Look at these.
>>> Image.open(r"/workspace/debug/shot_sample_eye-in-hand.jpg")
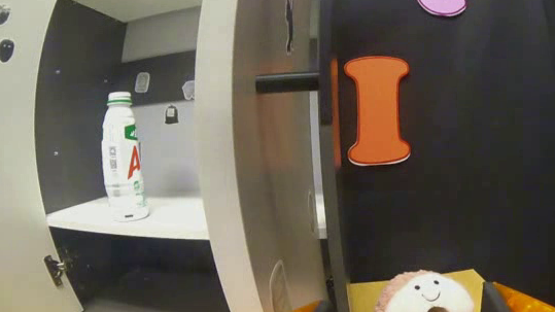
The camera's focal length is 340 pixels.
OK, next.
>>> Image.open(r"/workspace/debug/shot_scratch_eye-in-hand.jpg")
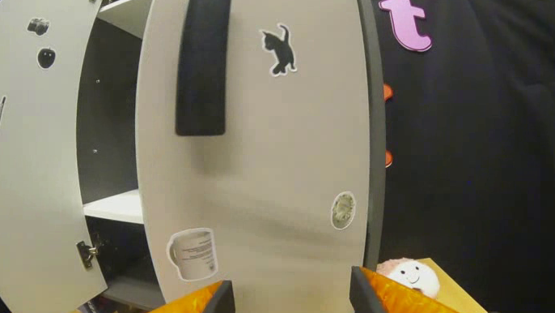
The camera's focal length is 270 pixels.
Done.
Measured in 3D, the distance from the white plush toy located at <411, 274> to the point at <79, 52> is nine hundred four millimetres.
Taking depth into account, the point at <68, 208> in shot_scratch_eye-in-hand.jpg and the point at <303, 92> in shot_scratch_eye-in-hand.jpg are four hundred seventeen millimetres apart.
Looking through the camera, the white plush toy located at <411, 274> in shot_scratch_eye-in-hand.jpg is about five hundred seventeen millimetres away.
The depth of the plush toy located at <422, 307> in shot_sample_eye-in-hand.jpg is five hundred thirty-four millimetres.
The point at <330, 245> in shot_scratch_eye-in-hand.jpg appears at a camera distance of two hundred eighty-five millimetres.
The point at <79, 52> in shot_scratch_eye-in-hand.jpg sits three hundred thirty-four millimetres from the camera.
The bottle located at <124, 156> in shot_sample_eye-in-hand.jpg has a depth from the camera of four hundred twenty-four millimetres.
